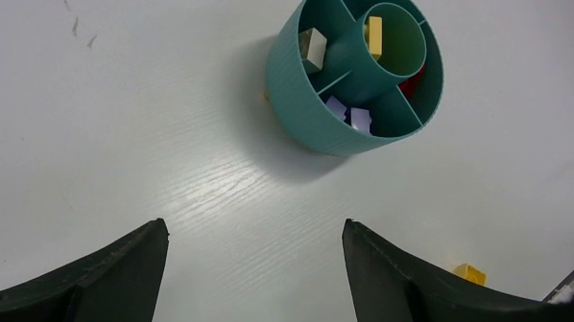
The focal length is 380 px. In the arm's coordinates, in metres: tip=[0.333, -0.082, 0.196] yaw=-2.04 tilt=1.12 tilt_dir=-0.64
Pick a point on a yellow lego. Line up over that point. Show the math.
Yellow lego: pixel (374, 24)
Spot straight below the gripper: (189, 251)
Error right in the picture: about 0.117 m
Error up in the picture: about 0.167 m
Picture right, in the arm's axes = (cos(yaw), sin(yaw)) = (cos(-2.04), sin(-2.04)) = (-0.452, -0.892)
Picture up, in the arm's axes = (-sin(yaw), cos(yaw)) = (0.892, -0.452)
Move = error right * picture right + error up * picture up = 0.117 * (-0.452, -0.892) + 0.167 * (0.892, -0.452) = (0.096, -0.180) m
Target = tip + move = (0.333, -0.082) + (0.096, -0.180) = (0.429, -0.262) m
Distance to move = sqrt(0.096^2 + (-0.180)^2) = 0.204 m
Lined up already (within 0.02 m)? 0.204 >= 0.02, so no
